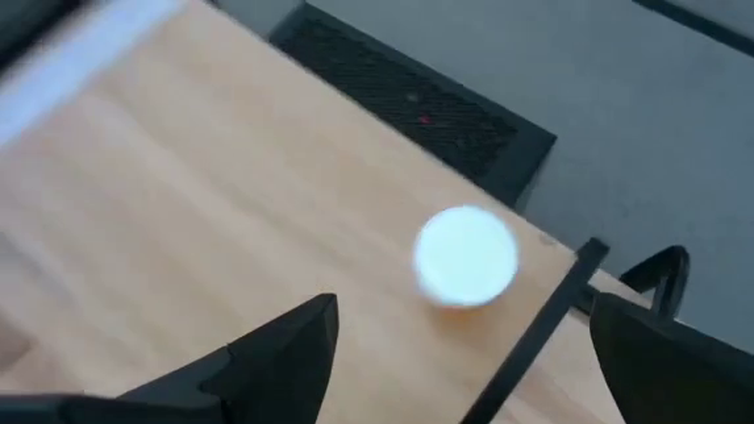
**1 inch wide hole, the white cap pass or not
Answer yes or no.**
no

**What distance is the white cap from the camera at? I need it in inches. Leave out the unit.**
7.4

